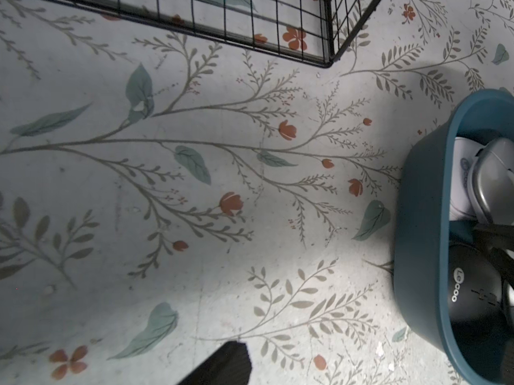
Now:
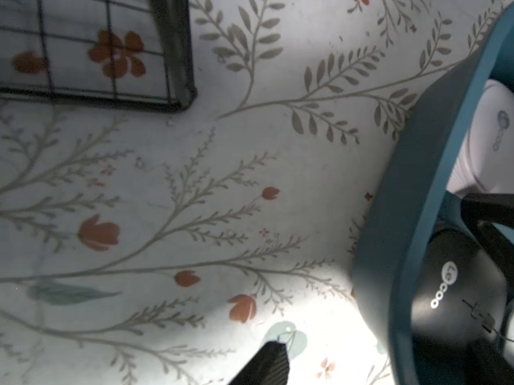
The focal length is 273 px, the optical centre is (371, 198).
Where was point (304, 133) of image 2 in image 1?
[382, 89]
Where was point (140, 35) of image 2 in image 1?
[305, 28]
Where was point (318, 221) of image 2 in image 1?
[392, 142]
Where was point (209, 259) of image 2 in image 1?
[337, 154]
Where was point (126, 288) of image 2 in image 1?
[298, 163]
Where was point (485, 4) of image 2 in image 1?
[478, 23]
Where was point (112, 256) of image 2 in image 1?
[292, 144]
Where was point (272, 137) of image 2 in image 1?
[366, 90]
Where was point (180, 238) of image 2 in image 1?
[323, 140]
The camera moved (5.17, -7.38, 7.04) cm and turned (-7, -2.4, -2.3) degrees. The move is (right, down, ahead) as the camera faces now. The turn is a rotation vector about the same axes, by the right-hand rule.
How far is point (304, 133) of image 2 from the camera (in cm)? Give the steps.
Match in image 1: (382, 89)
Lens distortion: small, but non-square pixels can throw off triangulation
Depth ≈ 12.6 cm
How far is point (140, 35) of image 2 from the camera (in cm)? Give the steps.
Match in image 1: (305, 28)
Lens distortion: small, but non-square pixels can throw off triangulation
Depth ≈ 9.9 cm
